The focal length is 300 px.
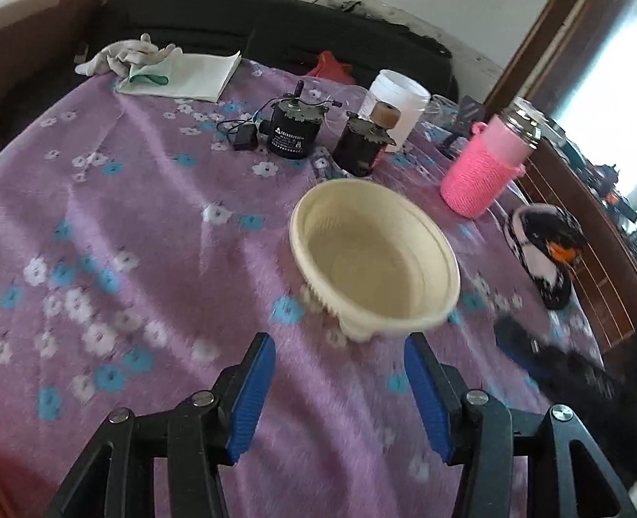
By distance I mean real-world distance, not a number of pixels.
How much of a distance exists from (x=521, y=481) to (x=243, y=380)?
278mm

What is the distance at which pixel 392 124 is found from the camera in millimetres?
327

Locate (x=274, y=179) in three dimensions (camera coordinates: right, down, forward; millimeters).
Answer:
(-47, -83, 306)

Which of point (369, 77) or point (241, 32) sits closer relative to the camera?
point (241, 32)

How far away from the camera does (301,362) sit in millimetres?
194

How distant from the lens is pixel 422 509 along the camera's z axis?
150mm

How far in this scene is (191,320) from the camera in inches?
7.47

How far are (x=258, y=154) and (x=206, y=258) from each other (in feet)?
0.519

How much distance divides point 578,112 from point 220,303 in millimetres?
1733

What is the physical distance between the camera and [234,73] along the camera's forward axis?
0.444m

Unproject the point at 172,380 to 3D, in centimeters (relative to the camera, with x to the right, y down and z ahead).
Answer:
(-9.4, 7.6, 16.3)

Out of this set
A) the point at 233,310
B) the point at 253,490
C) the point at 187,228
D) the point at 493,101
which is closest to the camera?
the point at 253,490

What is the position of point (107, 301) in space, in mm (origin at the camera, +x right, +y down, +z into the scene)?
(-151, 30, 175)

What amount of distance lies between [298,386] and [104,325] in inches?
5.54

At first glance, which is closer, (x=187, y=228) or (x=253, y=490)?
(x=253, y=490)

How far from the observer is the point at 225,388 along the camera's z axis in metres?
0.081

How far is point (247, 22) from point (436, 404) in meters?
1.464

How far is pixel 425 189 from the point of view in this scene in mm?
396

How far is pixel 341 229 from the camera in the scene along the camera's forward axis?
0.269 metres

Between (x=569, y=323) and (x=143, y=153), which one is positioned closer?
(x=143, y=153)

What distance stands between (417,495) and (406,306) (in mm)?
158

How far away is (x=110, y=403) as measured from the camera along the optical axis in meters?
0.138

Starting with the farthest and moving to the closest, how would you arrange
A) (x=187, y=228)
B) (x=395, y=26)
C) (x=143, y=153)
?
1. (x=395, y=26)
2. (x=143, y=153)
3. (x=187, y=228)
